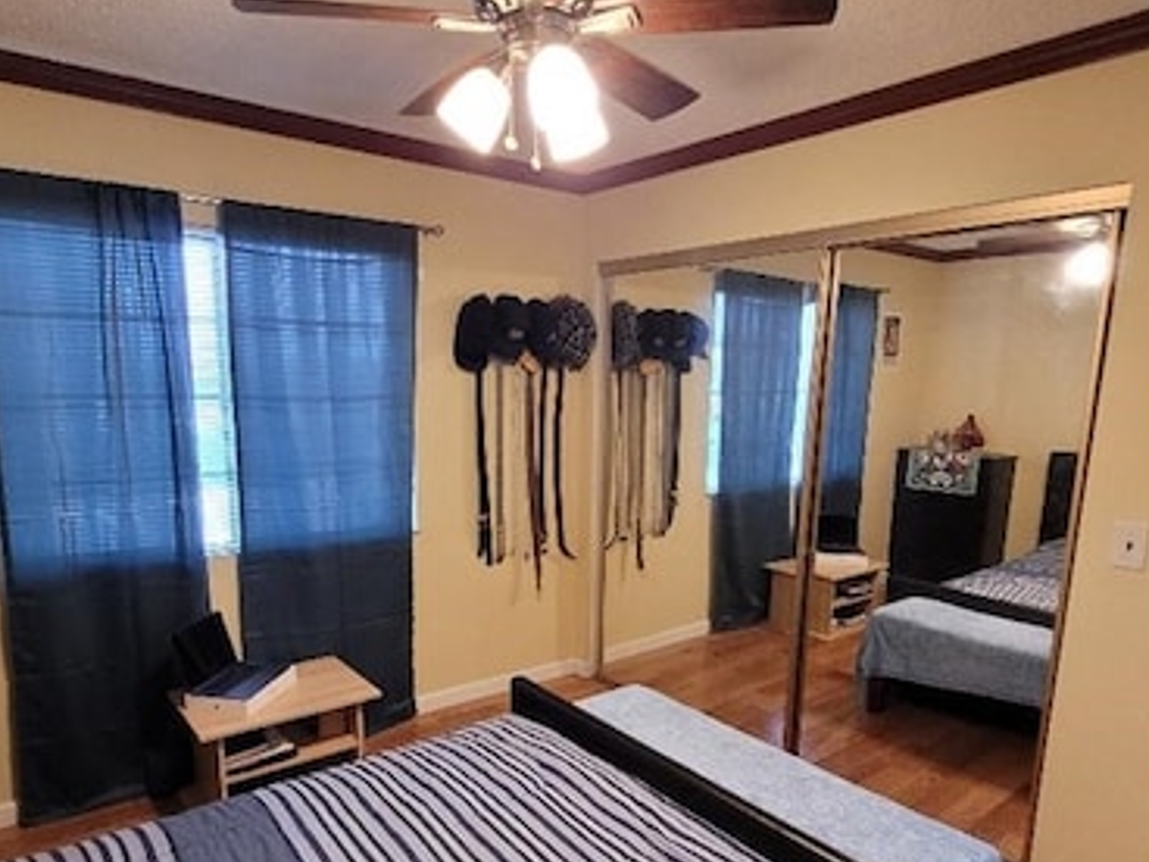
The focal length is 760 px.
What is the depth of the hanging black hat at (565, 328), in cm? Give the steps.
Edges: (560, 294), (560, 371)
True span: about 34.5 cm
Apparent span = 371 - 294 = 77 px
Distance from the camera = focal length * true span / apparent span = 760 * 34.5 / 77 = 340.5 cm
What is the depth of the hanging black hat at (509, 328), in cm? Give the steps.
Edges: (509, 294), (509, 363)
True span: about 29.8 cm
Apparent span = 363 - 294 = 69 px
Distance from the camera = focal length * true span / apparent span = 760 * 29.8 / 69 = 328.2 cm
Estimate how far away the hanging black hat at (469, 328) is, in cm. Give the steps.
Edges: (473, 295), (469, 374)
True span: about 33.2 cm
Apparent span = sqrt((473 - 469)^2 + (374 - 295)^2) = 79 px
Distance from the camera = focal length * true span / apparent span = 760 * 33.2 / 79 = 319.4 cm
